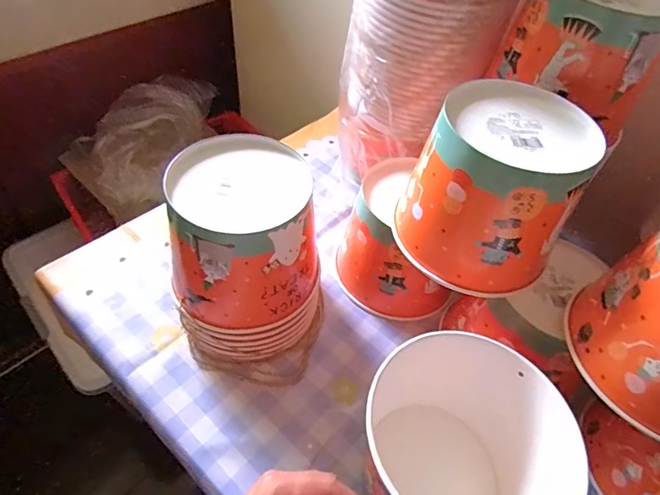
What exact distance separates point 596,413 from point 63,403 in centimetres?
124.2

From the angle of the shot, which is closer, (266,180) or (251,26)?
(266,180)

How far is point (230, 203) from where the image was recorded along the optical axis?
394mm

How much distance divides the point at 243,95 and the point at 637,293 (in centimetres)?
108.1

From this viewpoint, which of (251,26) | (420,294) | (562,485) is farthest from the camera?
(251,26)

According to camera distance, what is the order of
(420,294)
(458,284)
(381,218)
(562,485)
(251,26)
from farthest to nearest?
(251,26)
(420,294)
(381,218)
(458,284)
(562,485)

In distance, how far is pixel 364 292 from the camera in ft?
1.781

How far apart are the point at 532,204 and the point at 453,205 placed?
0.199 ft

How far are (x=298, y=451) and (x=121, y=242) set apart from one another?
1.167 feet

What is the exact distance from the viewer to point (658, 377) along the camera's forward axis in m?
0.320

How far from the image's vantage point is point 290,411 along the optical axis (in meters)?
0.466

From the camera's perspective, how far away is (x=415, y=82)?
503 mm

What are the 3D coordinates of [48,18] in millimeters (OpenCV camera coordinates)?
(-631, -513, 995)

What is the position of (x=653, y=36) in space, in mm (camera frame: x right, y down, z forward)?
(282, -184, 387)

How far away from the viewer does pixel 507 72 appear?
1.524 ft

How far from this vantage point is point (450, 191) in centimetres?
36.7

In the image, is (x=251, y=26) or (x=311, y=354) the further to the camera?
(x=251, y=26)

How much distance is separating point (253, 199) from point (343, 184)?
30.9 centimetres

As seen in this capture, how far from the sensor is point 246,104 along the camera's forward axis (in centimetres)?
121.6

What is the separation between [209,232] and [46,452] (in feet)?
3.659

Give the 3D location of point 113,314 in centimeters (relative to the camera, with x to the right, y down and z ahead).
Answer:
(-25.5, 7.9, 52.2)

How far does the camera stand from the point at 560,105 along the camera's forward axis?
1.318 feet

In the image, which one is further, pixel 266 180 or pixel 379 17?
pixel 379 17
